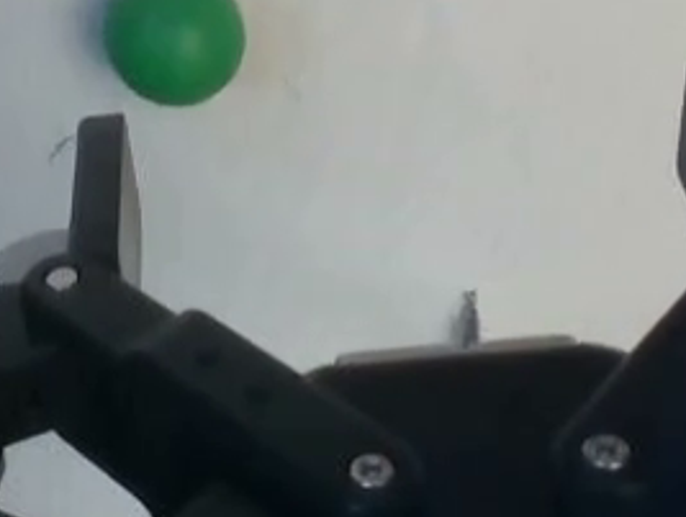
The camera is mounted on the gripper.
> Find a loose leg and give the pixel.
I can't tell, because I don't see any loose leg.
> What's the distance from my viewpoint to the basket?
The camera can't see the basket from here.
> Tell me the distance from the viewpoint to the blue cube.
No blue cube in view, so I can't say.
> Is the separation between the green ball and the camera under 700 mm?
Yes
